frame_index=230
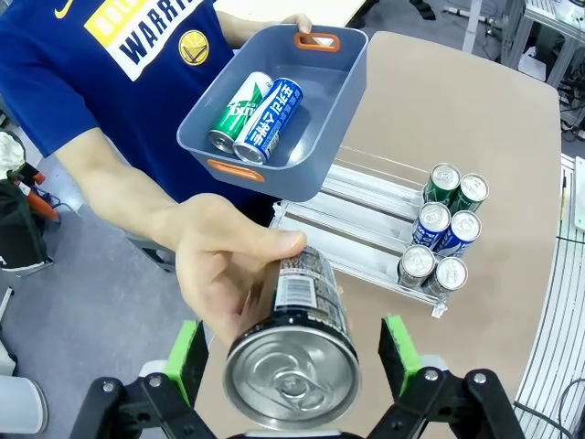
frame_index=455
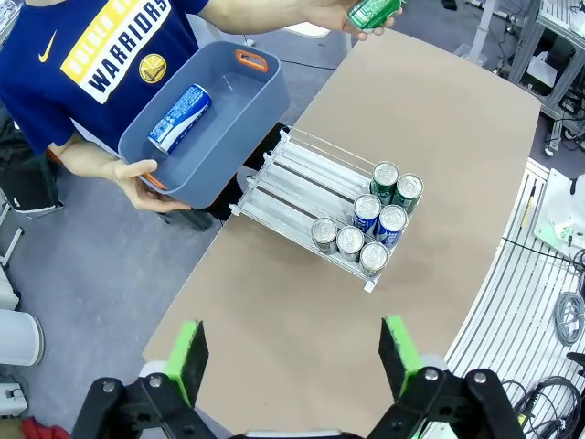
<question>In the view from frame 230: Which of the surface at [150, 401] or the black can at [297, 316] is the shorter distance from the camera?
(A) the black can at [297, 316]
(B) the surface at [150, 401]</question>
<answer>B</answer>
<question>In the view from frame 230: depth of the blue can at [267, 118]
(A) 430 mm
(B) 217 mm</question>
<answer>A</answer>
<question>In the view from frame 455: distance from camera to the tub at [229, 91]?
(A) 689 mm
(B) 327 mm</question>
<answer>A</answer>
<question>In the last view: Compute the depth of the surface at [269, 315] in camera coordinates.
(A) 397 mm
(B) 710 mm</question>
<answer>B</answer>
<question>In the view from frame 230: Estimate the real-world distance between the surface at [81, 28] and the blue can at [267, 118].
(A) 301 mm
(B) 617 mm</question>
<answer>A</answer>
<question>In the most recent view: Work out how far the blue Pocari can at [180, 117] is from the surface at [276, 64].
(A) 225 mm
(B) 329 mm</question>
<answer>A</answer>
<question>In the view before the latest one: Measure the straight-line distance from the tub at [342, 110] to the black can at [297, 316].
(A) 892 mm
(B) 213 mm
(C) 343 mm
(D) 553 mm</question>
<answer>C</answer>
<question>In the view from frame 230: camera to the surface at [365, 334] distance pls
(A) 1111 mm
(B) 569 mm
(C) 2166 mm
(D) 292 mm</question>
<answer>B</answer>
